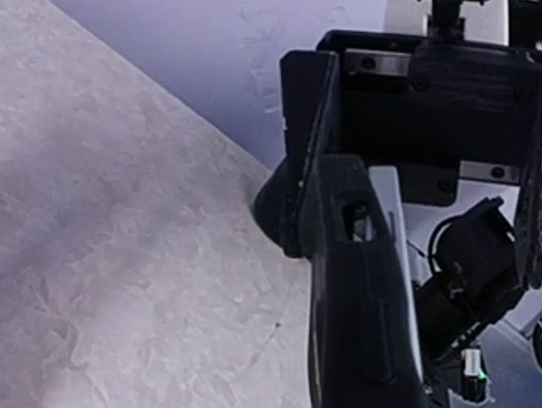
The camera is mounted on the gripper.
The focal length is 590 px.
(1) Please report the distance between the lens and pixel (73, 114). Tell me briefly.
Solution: In camera coordinates, pixel (73, 114) has a depth of 484 mm.
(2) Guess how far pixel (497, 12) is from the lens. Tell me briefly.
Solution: The camera is separated from pixel (497, 12) by 212 mm.
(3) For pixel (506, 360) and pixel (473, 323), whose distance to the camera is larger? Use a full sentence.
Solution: In terms of distance to the camera, between pixel (506, 360) and pixel (473, 323) the larger belongs to pixel (506, 360).
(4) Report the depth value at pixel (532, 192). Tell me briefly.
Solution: Looking through the camera, pixel (532, 192) is about 182 mm away.
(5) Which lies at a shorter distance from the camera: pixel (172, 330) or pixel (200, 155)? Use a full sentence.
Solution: Looking at pixel (172, 330) and pixel (200, 155), the camera sits closer to pixel (172, 330).
